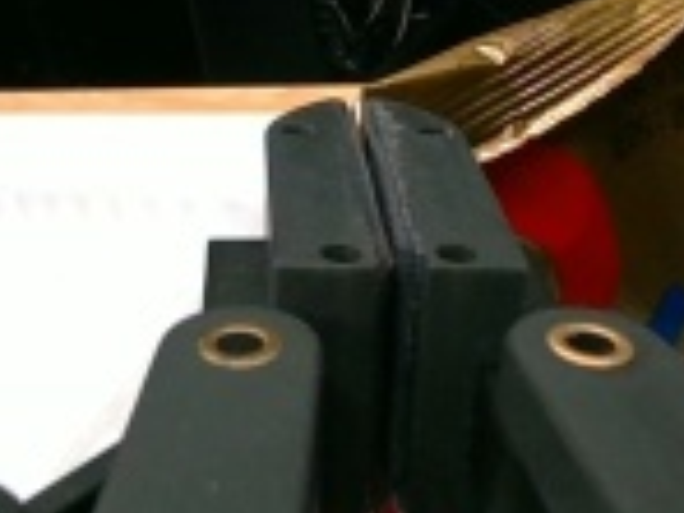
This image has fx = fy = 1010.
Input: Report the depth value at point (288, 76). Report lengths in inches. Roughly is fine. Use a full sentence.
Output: Relative to the camera, point (288, 76) sits at a depth of 71in.
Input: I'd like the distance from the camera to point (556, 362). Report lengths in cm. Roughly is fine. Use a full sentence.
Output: From the viewpoint of this photo, point (556, 362) is 7cm away.
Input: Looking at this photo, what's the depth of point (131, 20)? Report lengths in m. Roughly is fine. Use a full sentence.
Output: Relative to the camera, point (131, 20) sits at a depth of 1.62m.
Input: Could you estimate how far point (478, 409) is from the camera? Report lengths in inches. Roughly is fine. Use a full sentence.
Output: Relative to the camera, point (478, 409) sits at a depth of 3in.
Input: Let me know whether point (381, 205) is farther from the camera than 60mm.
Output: Yes.
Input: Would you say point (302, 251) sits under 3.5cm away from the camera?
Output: No.
